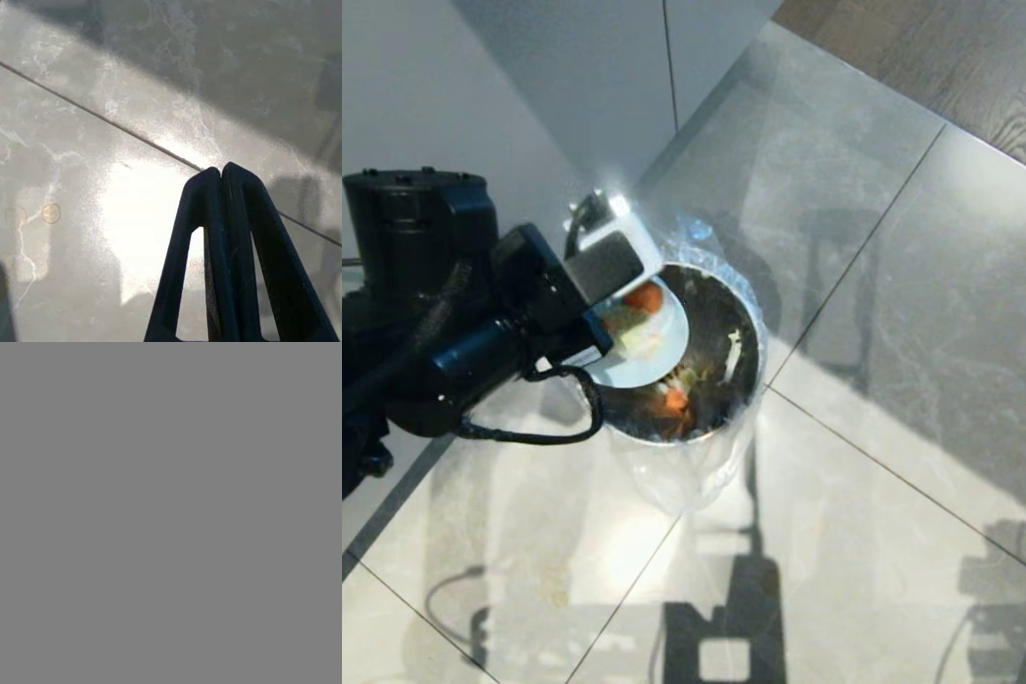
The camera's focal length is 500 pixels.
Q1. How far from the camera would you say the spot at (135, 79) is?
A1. Roughly 61.1 cm.

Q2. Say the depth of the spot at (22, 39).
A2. Roughly 62.5 cm.

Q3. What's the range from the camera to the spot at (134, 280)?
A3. Roughly 59.3 cm.

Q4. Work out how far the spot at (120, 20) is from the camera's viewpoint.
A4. Roughly 61.8 cm.

